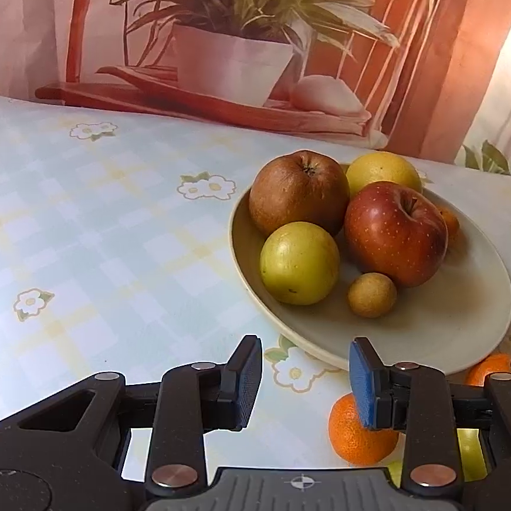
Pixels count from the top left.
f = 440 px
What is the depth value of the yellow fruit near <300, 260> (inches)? 9.1 inches
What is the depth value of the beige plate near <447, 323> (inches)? 10.7 inches
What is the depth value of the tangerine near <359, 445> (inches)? 7.0 inches
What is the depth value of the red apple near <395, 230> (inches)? 9.8 inches
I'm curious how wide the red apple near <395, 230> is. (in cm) 6.5 centimetres
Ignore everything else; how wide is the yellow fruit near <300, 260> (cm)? 4.3 centimetres
